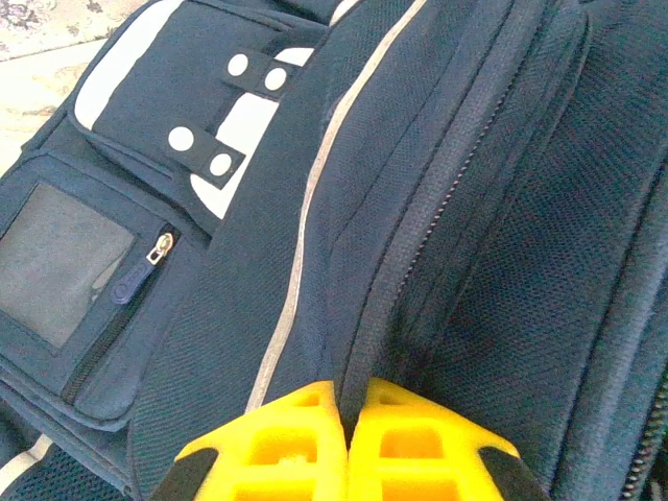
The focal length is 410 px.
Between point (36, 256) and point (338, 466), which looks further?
point (36, 256)

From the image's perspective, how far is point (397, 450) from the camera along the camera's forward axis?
0.232 ft

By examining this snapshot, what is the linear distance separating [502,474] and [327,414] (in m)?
0.030

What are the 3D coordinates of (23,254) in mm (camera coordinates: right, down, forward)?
(-198, 2, 261)

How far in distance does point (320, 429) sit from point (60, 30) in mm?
455

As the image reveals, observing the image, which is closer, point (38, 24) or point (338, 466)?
point (338, 466)

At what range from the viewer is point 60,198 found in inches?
10.62

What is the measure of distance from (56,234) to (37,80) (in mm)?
187

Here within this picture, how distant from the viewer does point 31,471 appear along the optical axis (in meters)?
0.242

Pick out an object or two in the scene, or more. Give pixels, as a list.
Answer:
- backpack [470,209]

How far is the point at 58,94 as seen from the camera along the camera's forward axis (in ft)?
1.164

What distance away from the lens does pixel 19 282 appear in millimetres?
255

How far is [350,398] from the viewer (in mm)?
73

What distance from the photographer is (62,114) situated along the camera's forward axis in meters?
0.305

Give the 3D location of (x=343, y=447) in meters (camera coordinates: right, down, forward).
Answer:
(0.002, 0.031, 0.064)

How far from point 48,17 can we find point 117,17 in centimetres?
6.0

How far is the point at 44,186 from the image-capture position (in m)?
0.274
